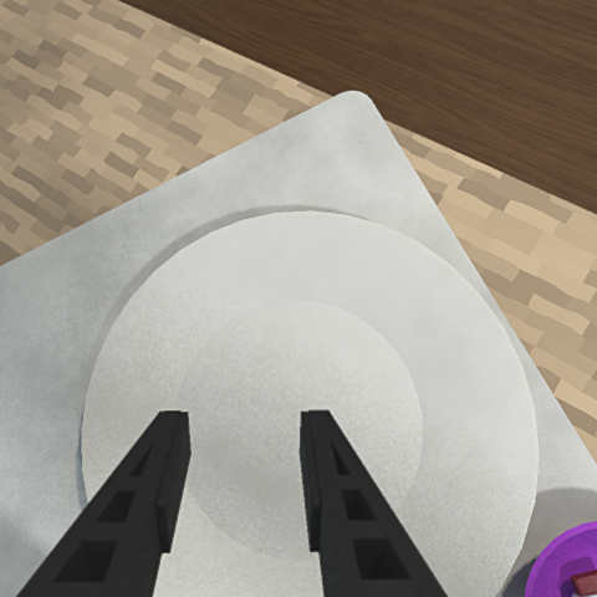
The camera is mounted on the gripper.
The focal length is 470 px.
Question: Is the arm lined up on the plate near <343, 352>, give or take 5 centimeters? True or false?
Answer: False

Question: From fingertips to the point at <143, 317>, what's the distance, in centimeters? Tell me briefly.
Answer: Around 21.3 centimeters to the point at <143, 317>.

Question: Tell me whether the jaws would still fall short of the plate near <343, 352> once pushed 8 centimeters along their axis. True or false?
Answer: True

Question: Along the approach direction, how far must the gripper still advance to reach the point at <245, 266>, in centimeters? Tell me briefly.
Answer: Something like 20.2 centimeters.

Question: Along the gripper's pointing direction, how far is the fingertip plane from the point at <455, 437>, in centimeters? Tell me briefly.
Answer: Approximately 12.1 centimeters.

